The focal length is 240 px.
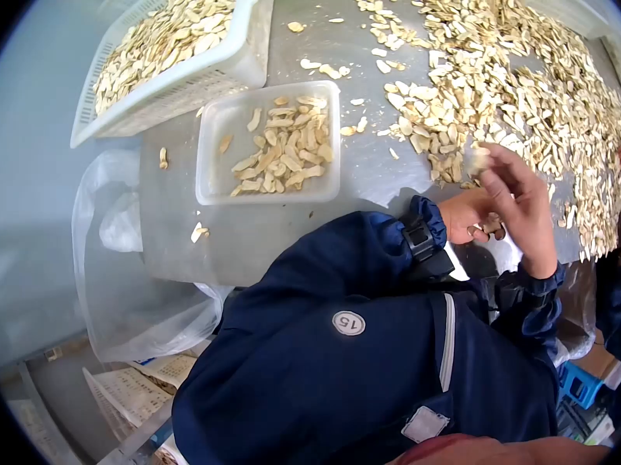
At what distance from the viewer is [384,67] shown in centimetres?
33.1

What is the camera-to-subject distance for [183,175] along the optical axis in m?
0.44

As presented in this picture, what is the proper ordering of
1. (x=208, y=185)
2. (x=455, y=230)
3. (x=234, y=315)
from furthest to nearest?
(x=208, y=185), (x=455, y=230), (x=234, y=315)

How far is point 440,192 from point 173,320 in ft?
2.61

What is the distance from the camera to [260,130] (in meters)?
0.39

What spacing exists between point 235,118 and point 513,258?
1.889 feet

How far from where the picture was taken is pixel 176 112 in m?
0.41

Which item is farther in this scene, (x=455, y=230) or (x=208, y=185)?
(x=208, y=185)

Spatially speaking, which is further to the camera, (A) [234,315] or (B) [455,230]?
(B) [455,230]

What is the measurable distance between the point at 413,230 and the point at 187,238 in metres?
0.42

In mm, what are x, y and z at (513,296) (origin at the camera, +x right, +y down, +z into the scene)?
(267, 90, 223)

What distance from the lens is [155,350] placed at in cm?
51.8

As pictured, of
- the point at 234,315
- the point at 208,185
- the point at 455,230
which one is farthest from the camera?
the point at 208,185

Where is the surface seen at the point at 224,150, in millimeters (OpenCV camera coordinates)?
(-160, -148, 401)

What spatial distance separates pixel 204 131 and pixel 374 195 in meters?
0.33

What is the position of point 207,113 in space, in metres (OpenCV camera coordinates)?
(-0.202, -0.228, 0.391)

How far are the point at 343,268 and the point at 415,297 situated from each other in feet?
0.33

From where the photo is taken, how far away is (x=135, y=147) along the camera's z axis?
0.46 metres

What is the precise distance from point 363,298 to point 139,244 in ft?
1.79

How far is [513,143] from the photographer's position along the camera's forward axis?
0.29m

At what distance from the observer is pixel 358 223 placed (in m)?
0.33

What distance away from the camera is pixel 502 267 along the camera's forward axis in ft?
1.04
